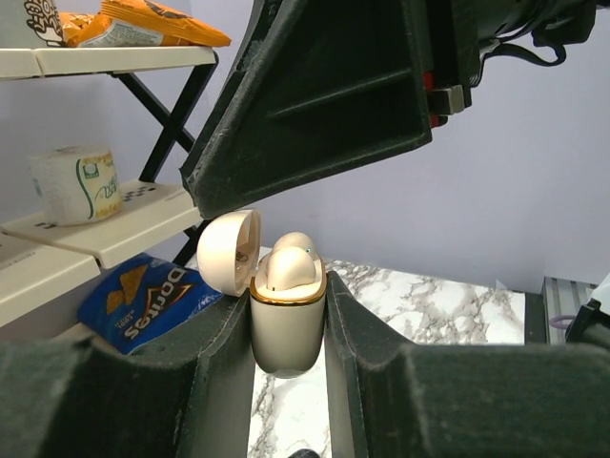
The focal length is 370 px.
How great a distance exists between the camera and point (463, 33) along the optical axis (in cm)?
11.7

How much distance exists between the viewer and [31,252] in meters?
0.428

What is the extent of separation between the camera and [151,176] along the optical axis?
67.7 cm

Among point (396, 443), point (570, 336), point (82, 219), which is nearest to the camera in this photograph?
point (396, 443)

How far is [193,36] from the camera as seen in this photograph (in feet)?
1.550

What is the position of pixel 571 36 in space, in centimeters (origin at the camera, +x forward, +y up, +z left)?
(17.9, 9.5, -12.8)

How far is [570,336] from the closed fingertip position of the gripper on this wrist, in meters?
0.392

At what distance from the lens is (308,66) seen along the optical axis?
4.61 inches

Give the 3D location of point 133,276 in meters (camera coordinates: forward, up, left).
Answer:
(0.664, -0.076, 0.311)

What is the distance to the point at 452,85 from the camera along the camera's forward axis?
0.124 metres

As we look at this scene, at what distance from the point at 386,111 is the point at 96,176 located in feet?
1.610

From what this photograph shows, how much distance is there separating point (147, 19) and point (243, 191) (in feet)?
1.348

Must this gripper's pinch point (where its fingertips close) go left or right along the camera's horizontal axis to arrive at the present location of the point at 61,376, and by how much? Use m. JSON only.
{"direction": "left", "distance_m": 0.016}

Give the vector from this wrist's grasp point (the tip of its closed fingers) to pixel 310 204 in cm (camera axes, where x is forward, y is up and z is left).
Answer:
(71.8, 8.6, -1.2)

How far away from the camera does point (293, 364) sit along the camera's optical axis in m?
0.108

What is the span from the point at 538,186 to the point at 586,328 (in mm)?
326

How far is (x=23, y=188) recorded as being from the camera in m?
0.572

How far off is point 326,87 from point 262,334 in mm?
80

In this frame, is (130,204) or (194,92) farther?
(130,204)

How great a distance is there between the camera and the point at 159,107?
2.015 ft

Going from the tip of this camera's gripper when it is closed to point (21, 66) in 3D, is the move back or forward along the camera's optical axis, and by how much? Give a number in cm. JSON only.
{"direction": "forward", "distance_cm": 16.8}

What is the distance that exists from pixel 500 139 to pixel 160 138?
57.6cm

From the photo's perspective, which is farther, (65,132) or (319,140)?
(65,132)

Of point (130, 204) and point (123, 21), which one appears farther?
point (130, 204)

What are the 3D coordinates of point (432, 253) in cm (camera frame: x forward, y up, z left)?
(77.2, -4.1, -25.8)

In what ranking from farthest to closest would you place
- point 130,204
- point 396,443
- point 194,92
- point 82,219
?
point 130,204
point 194,92
point 82,219
point 396,443

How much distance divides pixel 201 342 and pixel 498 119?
677 millimetres
